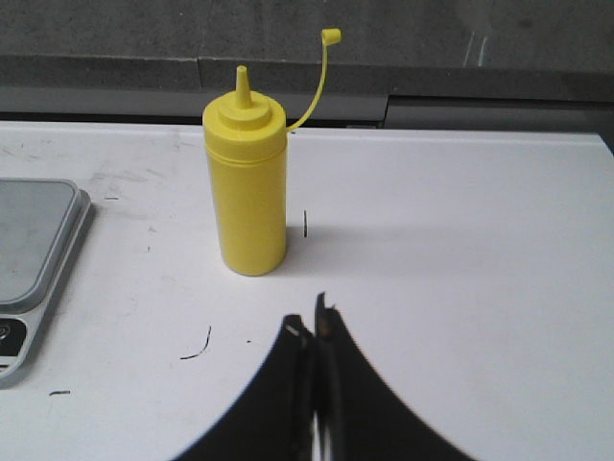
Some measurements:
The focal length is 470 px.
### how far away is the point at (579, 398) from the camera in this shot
Approximately 37.7 centimeters.

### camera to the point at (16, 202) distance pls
I'd estimate 44.5 centimeters.

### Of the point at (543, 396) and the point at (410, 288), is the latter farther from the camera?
yes

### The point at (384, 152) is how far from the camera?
It's 57.8 centimeters away.

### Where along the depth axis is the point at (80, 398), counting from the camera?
36.3 centimeters.

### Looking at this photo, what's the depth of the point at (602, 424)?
36.3 centimeters.

